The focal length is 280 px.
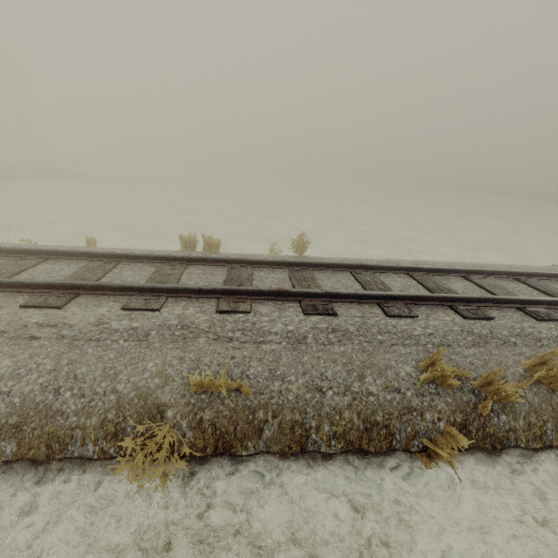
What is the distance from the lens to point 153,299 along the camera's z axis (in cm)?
452

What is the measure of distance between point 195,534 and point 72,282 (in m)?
3.89

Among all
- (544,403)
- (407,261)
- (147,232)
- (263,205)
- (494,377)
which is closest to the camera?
(494,377)

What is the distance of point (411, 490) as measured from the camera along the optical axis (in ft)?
10.6

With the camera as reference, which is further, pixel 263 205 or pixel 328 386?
pixel 263 205

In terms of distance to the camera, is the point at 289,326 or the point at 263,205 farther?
the point at 263,205

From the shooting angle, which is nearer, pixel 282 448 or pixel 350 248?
pixel 282 448

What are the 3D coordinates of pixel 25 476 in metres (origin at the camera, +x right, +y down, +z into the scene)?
(-2.58, 2.01, 2.84)

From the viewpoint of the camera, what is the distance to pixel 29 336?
372 cm

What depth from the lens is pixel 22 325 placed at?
382 cm

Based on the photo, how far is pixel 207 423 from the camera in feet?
10.1

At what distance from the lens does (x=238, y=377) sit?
3406 mm

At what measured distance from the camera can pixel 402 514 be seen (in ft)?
10.2

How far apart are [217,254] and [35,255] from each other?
12.5 ft

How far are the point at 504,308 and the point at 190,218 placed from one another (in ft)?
49.3

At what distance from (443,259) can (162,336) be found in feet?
41.9

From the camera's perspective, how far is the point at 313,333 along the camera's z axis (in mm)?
4207

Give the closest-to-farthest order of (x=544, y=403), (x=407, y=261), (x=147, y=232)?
(x=544, y=403) → (x=407, y=261) → (x=147, y=232)

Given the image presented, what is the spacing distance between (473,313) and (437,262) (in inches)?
148

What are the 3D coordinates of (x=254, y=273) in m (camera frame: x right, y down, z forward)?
(-0.54, -0.12, 6.02)
